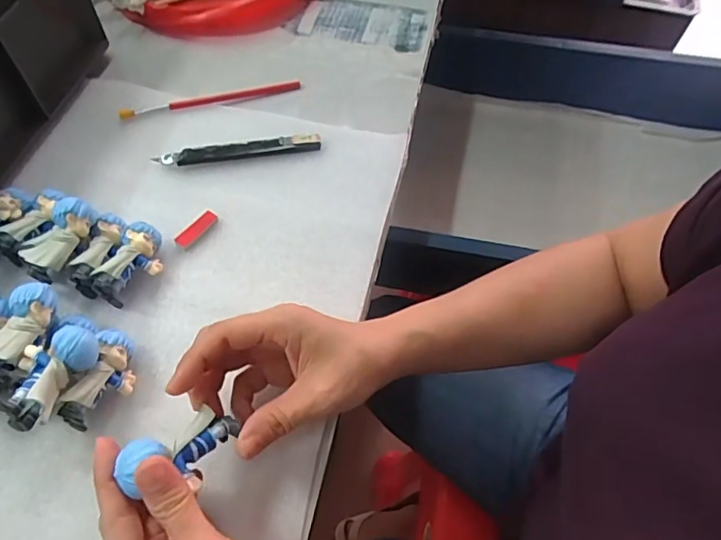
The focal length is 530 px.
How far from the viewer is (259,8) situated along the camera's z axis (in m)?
0.561

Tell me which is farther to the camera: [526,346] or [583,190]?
[583,190]

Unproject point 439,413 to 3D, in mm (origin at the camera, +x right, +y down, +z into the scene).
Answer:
(81, 150, 557)

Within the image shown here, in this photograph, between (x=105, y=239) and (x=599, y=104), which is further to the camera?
(x=599, y=104)

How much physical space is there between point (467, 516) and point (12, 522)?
43.6 cm

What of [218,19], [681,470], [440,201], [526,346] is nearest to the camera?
[681,470]

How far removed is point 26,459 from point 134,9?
45.3cm

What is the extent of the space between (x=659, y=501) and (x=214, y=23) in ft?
1.842

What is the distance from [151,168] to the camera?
0.439 meters

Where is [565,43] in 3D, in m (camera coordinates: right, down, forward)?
(0.306, -0.341, 0.818)

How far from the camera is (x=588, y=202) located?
83.7 centimetres

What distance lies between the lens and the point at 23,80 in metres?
0.413

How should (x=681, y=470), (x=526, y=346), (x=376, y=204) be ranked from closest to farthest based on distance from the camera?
(x=681, y=470) < (x=526, y=346) < (x=376, y=204)

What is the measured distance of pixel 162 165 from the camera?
43.8 centimetres

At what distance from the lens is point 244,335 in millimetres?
283

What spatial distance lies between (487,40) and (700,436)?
0.739 meters

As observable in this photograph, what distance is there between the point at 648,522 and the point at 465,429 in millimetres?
320

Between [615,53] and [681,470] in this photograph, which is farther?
[615,53]

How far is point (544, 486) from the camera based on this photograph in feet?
1.248

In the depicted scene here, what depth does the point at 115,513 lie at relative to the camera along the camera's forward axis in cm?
24.1

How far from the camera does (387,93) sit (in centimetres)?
51.1

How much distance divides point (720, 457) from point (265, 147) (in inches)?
14.55

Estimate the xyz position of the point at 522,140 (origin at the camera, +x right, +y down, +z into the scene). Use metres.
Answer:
(0.259, -0.209, 0.872)
